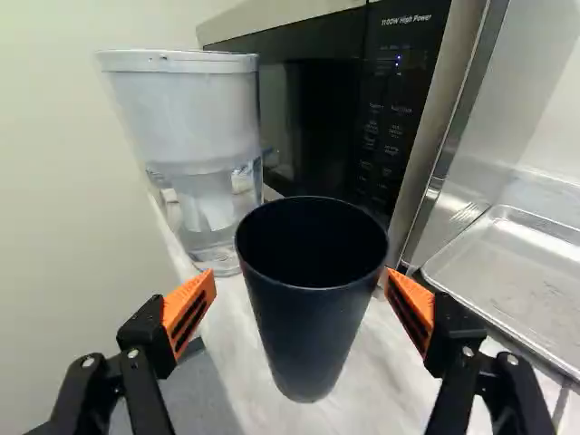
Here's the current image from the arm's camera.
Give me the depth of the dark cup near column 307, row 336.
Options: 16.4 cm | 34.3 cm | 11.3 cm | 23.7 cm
11.3 cm
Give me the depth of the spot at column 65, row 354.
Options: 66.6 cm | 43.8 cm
66.6 cm
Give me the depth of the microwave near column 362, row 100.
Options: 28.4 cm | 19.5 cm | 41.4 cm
19.5 cm
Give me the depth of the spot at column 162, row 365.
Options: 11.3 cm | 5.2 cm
11.3 cm
